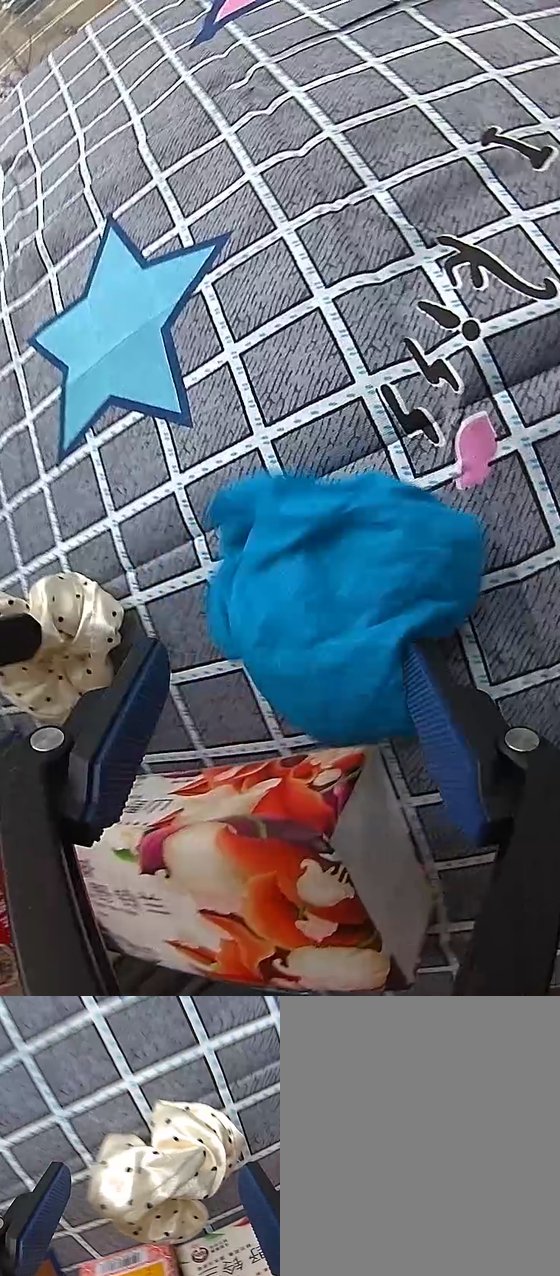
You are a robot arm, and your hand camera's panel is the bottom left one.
> how far away is the point at (57, 1080) from the camera in this shot
Report lengths in mm. Number only.
149
> How much distance separates the camera from the point at (0, 1103) (mm)? Number only.
152
> depth from camera for the point at (70, 1027)
Report lengths in mm. Number only.
136
